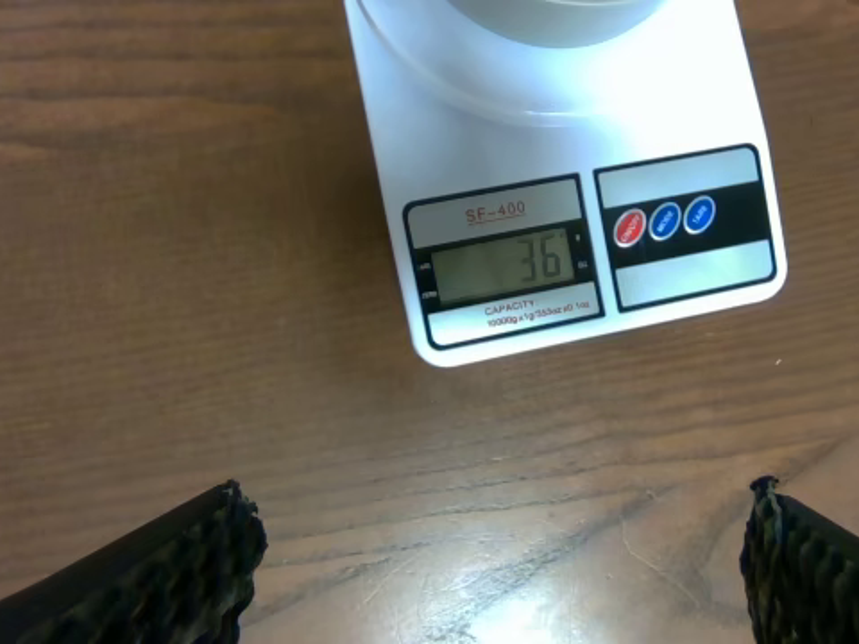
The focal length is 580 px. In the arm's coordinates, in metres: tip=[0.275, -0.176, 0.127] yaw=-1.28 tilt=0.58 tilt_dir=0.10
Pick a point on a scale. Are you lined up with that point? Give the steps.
Scale: at (571, 158)
Spot straight below the gripper: (463, 447)
Error right in the picture ~ 0.038 m
Error up in the picture ~ 0.109 m
Picture right, in the arm's axes = (cos(yaw), sin(yaw)) = (cos(-1.28), sin(-1.28)) = (0.287, -0.958)
Picture up, in the arm's axes = (-sin(yaw), cos(yaw)) = (0.958, 0.287)
Move = error right * picture right + error up * picture up = 0.038 * (0.287, -0.958) + 0.109 * (0.958, 0.287) = (0.115, -0.005) m
Goal = tip + move = (0.275, -0.176) + (0.115, -0.005) = (0.390, -0.181) m
Length of the move = sqrt(0.115**2 + (-0.005)**2) = 0.115 m
Lined up (within 0.02 m)? 0.115 >= 0.02, so no
